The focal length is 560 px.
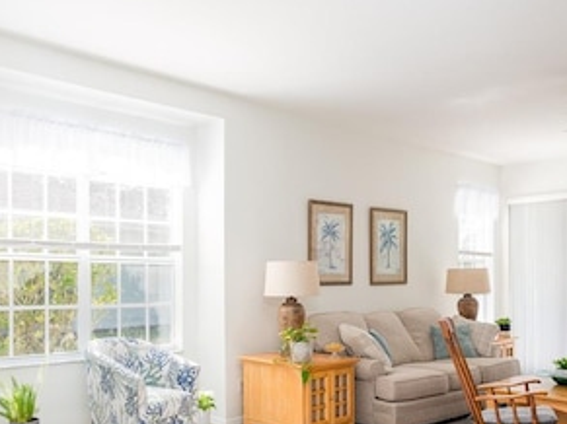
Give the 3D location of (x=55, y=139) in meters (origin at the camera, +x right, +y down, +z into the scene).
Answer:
(-1.68, -0.55, 3.97)

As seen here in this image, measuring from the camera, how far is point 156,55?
4.04 meters

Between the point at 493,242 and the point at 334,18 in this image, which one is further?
the point at 493,242

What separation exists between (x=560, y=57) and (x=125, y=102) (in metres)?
3.07

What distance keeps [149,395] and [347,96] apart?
3072 mm

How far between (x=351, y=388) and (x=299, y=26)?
2825 mm

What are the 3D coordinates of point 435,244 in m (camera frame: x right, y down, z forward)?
(1.72, 0.43, 7.32)

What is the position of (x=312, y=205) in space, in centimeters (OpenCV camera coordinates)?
(23, -4, 577)

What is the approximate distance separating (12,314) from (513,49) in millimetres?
3905

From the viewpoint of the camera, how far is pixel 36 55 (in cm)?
367

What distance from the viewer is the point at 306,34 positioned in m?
3.89

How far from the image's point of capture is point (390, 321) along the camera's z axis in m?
6.04

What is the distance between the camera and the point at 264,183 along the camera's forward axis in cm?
529

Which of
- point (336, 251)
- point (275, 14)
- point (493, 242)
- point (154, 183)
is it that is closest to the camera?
point (275, 14)

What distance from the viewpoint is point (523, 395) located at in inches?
150

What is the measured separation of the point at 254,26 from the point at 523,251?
19.1 ft

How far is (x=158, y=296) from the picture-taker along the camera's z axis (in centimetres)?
470

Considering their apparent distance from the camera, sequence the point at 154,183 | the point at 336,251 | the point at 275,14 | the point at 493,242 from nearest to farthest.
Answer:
the point at 275,14 < the point at 154,183 < the point at 336,251 < the point at 493,242

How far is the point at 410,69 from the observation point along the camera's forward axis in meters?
4.64

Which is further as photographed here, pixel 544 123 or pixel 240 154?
pixel 544 123

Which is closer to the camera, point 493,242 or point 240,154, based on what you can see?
point 240,154

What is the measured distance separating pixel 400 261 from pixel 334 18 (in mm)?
3683

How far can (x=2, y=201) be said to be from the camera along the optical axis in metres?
3.74
